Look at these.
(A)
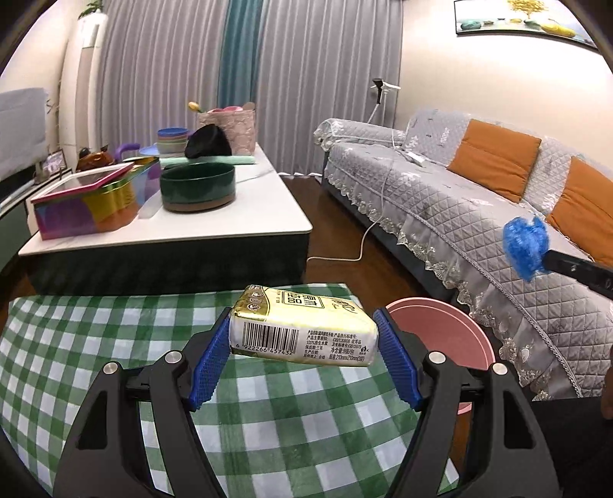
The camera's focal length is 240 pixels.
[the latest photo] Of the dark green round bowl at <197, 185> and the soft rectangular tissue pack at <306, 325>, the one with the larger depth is the dark green round bowl.
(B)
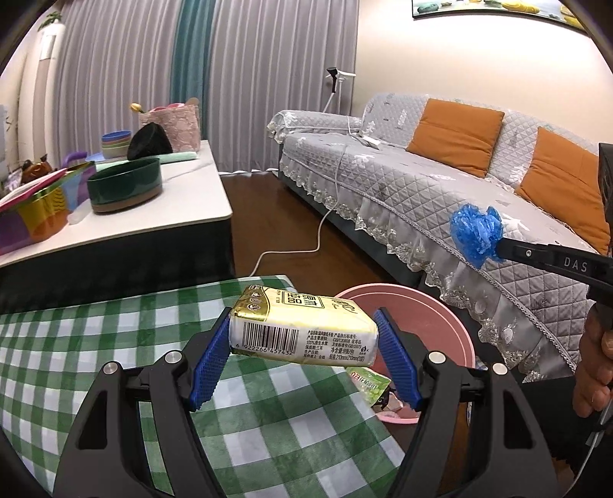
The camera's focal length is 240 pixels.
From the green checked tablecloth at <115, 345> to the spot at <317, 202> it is 1.11 metres.
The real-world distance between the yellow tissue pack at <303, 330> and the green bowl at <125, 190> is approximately 0.34 metres.
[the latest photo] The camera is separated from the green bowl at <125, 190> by 0.26 metres.
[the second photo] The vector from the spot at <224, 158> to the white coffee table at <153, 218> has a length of 1.96 metres.
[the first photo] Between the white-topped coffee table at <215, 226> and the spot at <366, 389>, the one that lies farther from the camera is the white-topped coffee table at <215, 226>.
